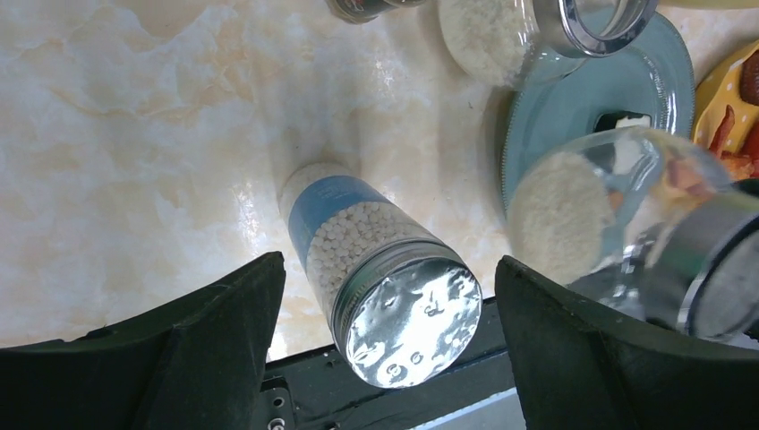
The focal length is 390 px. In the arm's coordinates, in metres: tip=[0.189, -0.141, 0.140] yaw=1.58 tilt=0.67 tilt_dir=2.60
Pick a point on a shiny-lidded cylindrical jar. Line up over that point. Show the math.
Shiny-lidded cylindrical jar: at (394, 282)
Going straight down, the gripper lands at: (385, 265)
Offset right in the image ≈ -0.004 m
Offset up in the image ≈ 0.002 m
Image right, in the arm's axes = (cos(yaw), sin(yaw)) = (cos(1.58), sin(1.58)) = (-0.009, 1.000)
Image up, in the arm's axes = (-sin(yaw), cos(yaw)) = (-1.000, -0.009)
Move = offset right · image right + offset up · image up = -0.004 · (-0.009, 1.000) + 0.002 · (-1.000, -0.009) = (-0.002, -0.004) m
Target = tip + move = (0.189, -0.141) + (-0.002, -0.004) = (0.187, -0.145) m
Distance to move = √((-0.002)² + (-0.004)²) = 0.004 m
Lined up already (within 0.02 m)? 0.004 < 0.02, so yes
